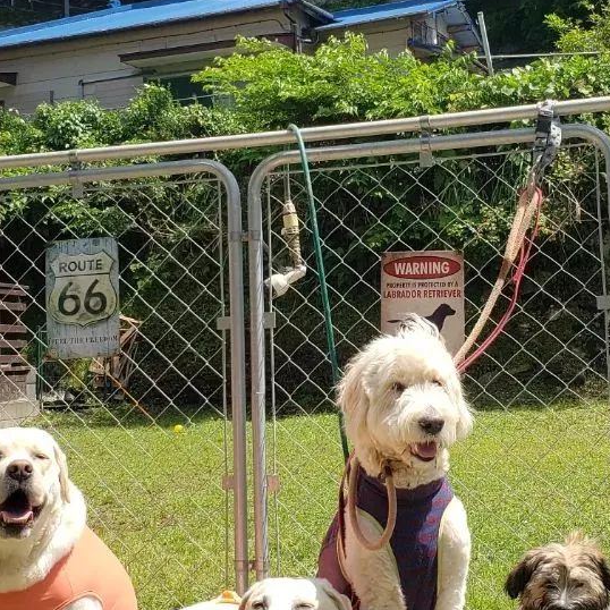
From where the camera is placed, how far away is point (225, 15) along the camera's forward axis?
21.3 metres

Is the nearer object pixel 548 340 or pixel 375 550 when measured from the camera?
pixel 375 550

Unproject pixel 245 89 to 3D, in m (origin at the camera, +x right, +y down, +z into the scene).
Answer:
(-0.76, -2.76, 14.34)

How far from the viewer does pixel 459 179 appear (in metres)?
10.2

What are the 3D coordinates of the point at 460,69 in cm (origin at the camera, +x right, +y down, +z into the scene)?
(202, -305, 1440)

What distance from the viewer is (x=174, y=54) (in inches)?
855

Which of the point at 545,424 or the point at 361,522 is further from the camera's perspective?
the point at 545,424

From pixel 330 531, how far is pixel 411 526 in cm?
38

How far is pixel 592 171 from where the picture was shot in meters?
11.2

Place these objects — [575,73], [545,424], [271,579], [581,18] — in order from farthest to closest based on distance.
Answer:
[581,18] > [575,73] > [545,424] > [271,579]

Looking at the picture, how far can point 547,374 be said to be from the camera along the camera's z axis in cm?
1073

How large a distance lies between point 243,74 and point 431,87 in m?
2.69

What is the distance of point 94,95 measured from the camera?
22875 mm

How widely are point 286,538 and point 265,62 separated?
8.92 meters

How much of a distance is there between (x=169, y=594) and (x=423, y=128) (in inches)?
101

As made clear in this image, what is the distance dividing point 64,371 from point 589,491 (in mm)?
4148

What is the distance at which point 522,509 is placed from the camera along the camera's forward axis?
263 inches

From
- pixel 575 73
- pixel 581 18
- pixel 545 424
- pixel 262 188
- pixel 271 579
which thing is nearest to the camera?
pixel 271 579

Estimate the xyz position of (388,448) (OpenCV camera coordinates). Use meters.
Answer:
(0.24, 0.40, 3.19)

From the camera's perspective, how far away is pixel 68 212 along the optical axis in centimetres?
1266

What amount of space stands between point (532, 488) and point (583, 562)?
4.01 meters

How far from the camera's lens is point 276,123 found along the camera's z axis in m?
13.6

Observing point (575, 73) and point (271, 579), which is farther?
point (575, 73)
